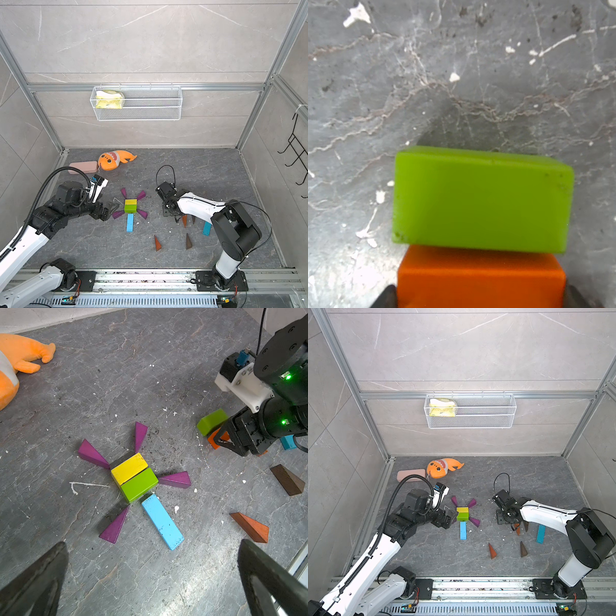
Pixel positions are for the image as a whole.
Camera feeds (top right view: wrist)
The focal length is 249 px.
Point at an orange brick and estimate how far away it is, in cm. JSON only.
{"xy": [481, 301], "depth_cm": 8.6}
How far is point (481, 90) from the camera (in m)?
0.11
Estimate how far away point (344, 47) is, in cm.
10.5
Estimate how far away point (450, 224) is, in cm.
8.5
